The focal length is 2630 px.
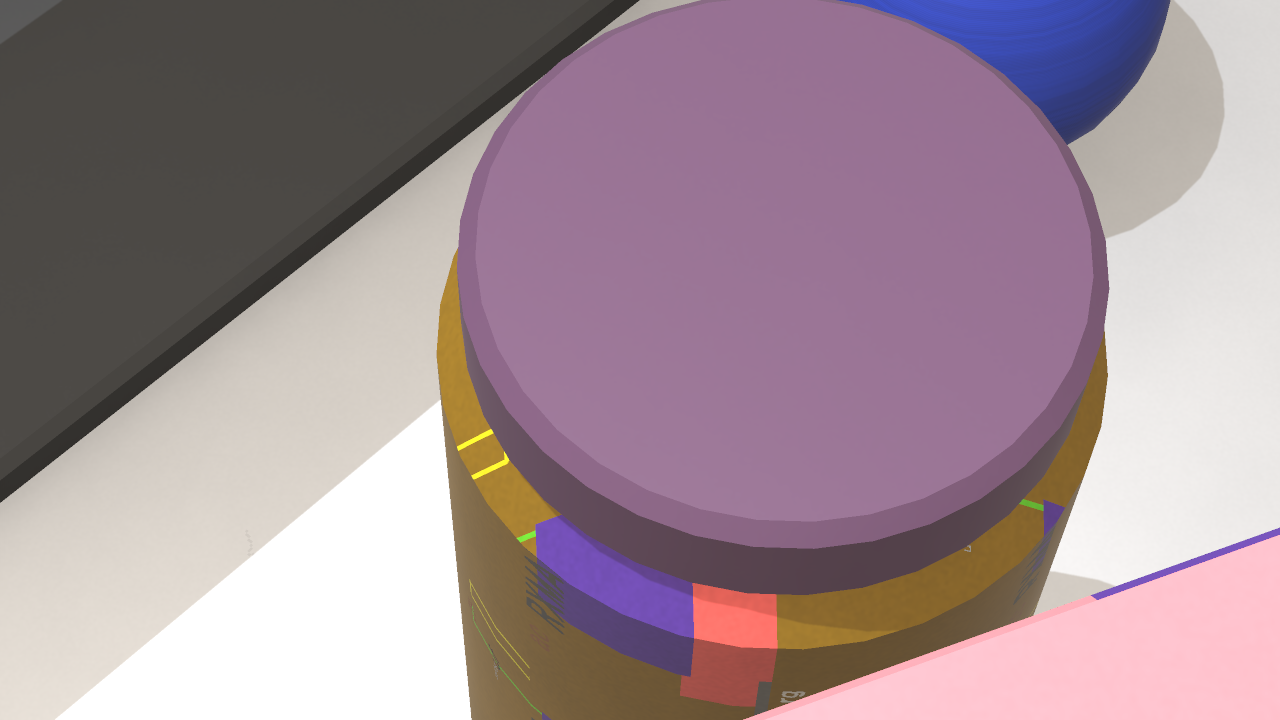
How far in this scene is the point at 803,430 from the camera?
264 mm

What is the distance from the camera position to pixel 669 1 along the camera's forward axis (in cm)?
47.7

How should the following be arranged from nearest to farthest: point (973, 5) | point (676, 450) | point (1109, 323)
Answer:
point (676, 450) < point (973, 5) < point (1109, 323)

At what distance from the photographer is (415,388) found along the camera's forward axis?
43.7cm

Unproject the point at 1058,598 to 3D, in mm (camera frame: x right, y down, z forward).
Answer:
(67, 38, 420)

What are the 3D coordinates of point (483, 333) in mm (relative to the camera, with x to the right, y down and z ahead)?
(-16, -3, 270)

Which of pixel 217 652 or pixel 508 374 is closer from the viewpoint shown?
pixel 508 374

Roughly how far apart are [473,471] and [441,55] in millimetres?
187

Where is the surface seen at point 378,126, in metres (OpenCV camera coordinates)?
(-0.045, -0.040, 0.450)

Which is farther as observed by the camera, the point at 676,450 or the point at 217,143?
the point at 217,143

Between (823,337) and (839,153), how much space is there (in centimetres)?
2.3

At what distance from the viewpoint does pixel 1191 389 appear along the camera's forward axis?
0.44m

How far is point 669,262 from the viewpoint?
0.899ft

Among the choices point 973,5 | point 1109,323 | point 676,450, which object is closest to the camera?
point 676,450

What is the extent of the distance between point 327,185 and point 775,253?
0.601 feet

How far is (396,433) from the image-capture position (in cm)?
43.2

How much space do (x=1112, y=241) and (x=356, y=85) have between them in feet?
0.44

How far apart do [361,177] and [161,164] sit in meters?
0.03

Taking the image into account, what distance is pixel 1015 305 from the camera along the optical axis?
0.27 m

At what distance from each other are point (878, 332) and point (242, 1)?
0.22 metres

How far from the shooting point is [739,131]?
282mm

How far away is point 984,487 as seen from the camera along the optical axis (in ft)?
0.86
